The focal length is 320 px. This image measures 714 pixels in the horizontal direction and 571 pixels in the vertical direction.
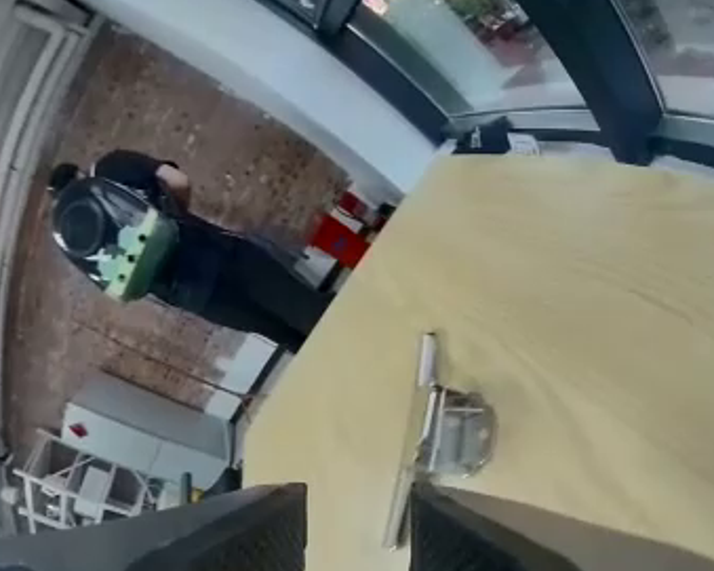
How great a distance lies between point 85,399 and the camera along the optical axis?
202.4 cm

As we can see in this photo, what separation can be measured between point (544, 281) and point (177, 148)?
2.467 meters

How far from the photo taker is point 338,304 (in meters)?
0.466

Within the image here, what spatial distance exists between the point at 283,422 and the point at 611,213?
45.1cm

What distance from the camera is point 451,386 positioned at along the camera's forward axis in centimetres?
22.0

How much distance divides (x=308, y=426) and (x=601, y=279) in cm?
33.7

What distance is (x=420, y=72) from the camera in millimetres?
1179

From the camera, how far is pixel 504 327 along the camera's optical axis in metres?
0.209

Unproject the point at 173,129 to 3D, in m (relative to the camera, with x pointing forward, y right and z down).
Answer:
(1.956, -1.253, -1.105)

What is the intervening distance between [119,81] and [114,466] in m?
3.649

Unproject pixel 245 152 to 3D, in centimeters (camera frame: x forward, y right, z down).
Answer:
(214.7, -78.3, -95.2)

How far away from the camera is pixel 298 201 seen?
2353 mm

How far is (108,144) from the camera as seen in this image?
6.085 feet

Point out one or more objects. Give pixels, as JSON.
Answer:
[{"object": "table", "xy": [696, 338]}]

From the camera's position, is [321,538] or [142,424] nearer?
[321,538]

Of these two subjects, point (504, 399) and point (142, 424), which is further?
point (142, 424)

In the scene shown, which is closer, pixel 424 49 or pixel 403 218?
pixel 403 218

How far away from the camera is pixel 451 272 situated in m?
0.288
